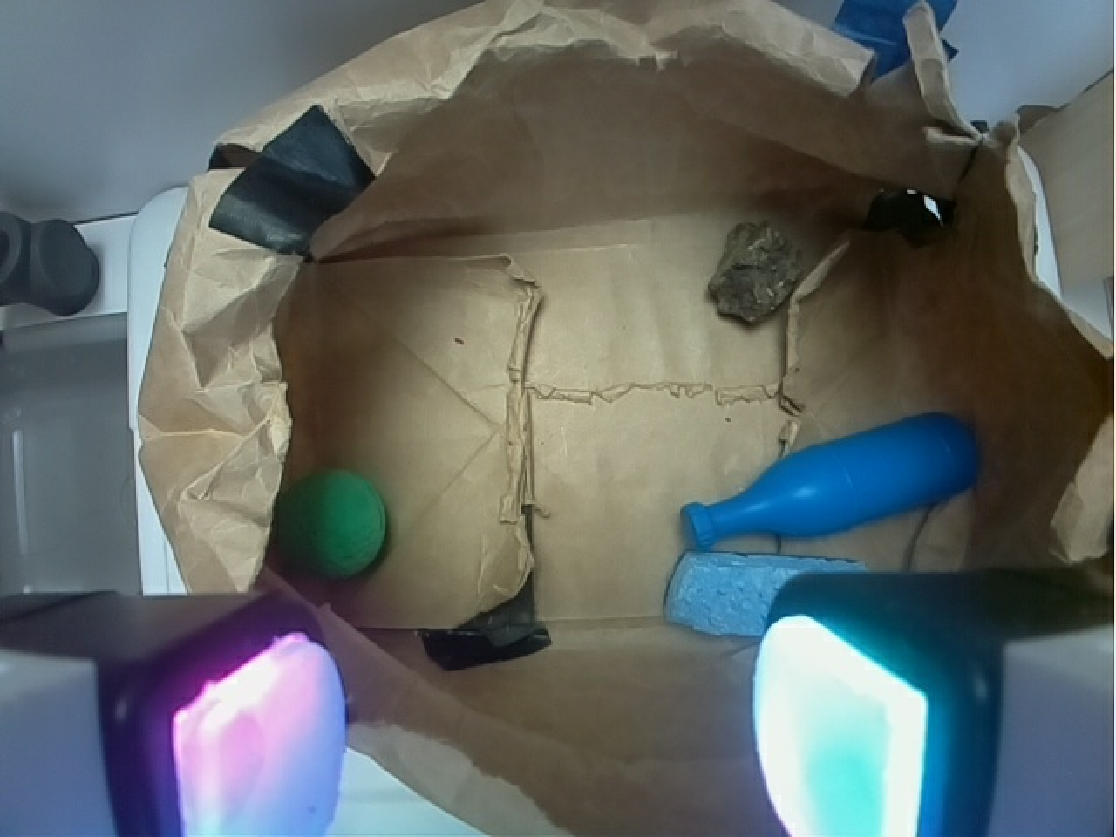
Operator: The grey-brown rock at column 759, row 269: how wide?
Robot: 3.0 centimetres
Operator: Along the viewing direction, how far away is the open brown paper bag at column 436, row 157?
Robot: 20.2 centimetres
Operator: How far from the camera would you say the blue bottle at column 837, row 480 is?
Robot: 20.1 centimetres
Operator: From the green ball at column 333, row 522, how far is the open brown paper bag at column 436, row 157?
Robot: 13.4 centimetres
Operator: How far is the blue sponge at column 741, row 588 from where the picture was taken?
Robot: 20.5 centimetres
